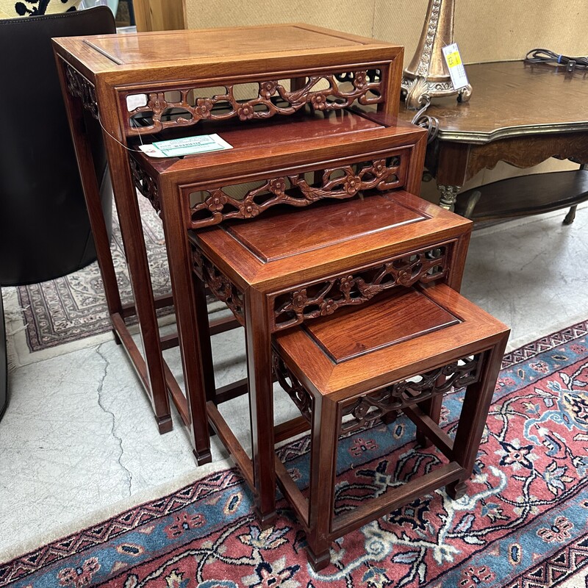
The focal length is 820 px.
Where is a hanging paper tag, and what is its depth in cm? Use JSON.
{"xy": [186, 146], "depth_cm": 114.6}
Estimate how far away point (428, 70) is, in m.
1.485
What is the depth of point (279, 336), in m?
1.117
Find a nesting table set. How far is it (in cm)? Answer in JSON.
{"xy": [286, 248], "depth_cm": 110.5}
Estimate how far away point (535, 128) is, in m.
1.405
